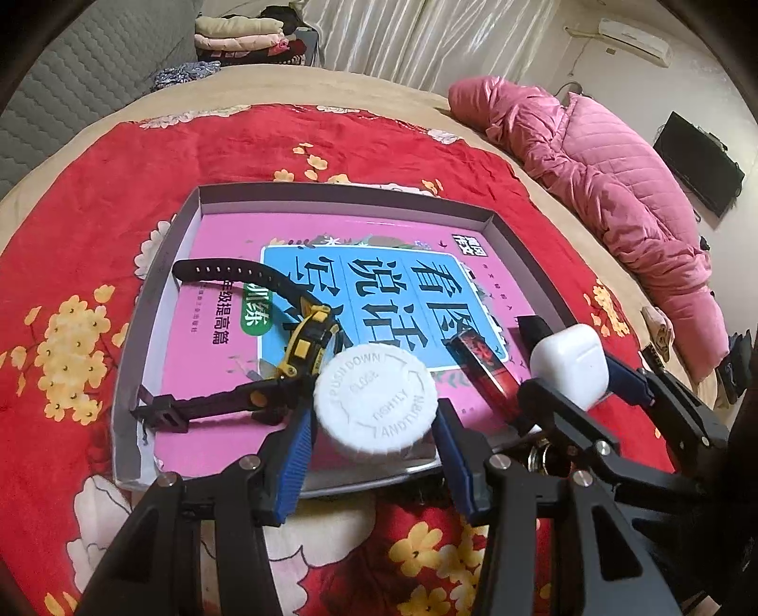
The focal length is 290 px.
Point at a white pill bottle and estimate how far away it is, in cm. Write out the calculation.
Position in the image: (374, 402)
Opposite edges: (313, 399), (437, 399)
Apparent size = 437 - 313 = 124 px
Physical size ≈ 4.7 cm
Distance from the camera = focal length * physical size / apparent size = 290 * 4.7 / 124 = 11.0 cm
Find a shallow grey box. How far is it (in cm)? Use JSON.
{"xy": [332, 192], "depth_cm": 23.6}
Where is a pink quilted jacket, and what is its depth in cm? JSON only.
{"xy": [606, 189], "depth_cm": 49.0}
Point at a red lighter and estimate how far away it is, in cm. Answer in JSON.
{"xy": [485, 369], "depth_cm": 17.3}
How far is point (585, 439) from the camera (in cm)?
8.8
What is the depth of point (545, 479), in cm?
6.8
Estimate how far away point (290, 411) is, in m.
0.135
